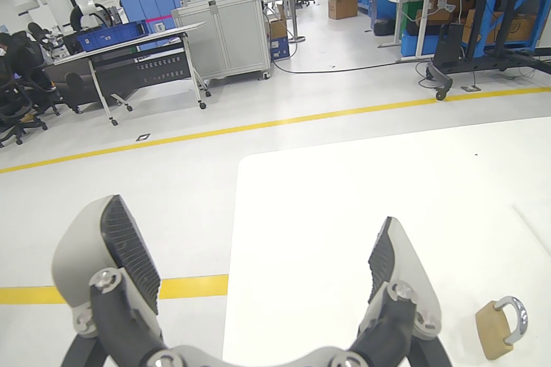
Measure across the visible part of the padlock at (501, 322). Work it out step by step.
Physical span ≈ 4.3 cm
Edge pixels: (494, 301), (511, 350)
Span in the image = √((511 − 494)² + (350 − 301)²) = 52 px
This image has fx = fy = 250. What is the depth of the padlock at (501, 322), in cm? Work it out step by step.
Depth = focal length × physical span ÷ span in the image = 250 × 4.3 ÷ 52 = 20.7 cm
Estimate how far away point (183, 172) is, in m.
1.867
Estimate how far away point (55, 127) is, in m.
3.136
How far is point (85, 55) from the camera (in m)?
2.214
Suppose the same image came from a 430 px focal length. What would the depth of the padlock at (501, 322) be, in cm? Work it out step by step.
Depth = focal length × physical span ÷ span in the image = 430 × 4.3 ÷ 52 = 35.6 cm
